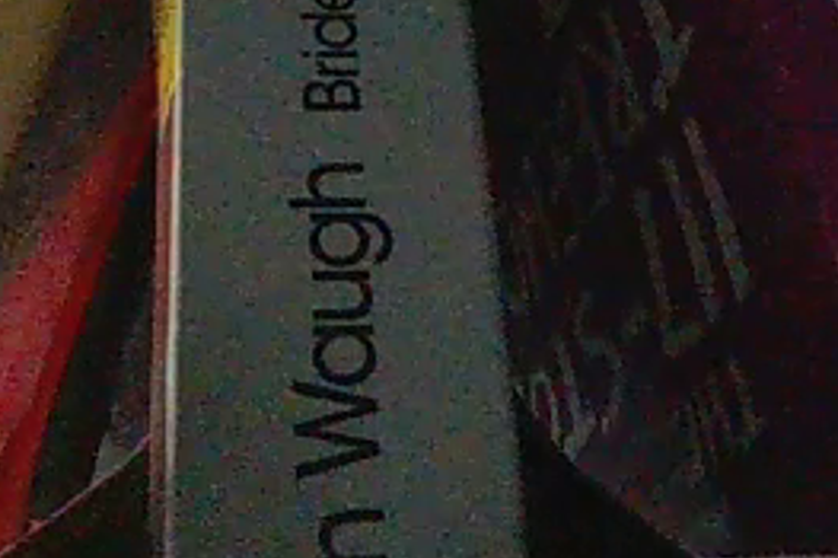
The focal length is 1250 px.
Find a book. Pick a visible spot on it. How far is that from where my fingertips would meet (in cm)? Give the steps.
Where the fingertips would meet: at (366, 387), depth: about 14.9 cm
Book: at (339, 396), depth: about 7.6 cm
Forward = object depth - fingertip depth = 7.6 - 14.9 = -7.3 cm
Right of the fingertips: about 0.0 cm
Down from the fingertips: about -0.9 cm
Distance = sqrt(forward^2 + right^2 + down^2) = sqrt((-7.3)^2 + 0.0^2 + (-0.9)^2) = 7.4 cm
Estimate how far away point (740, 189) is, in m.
0.112
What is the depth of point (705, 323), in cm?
12.1
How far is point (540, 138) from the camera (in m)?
0.154
